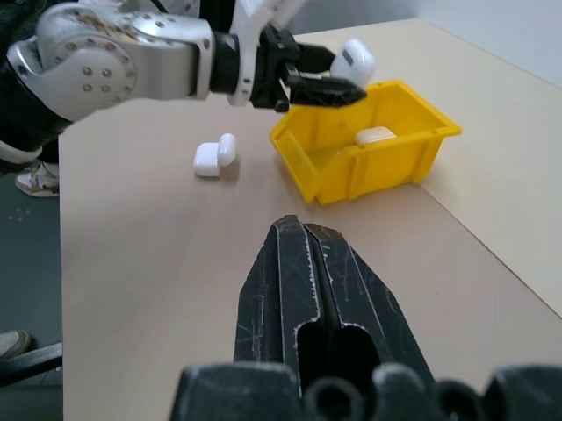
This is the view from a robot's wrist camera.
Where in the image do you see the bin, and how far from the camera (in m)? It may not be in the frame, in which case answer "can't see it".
<364, 161>, 0.34 meters
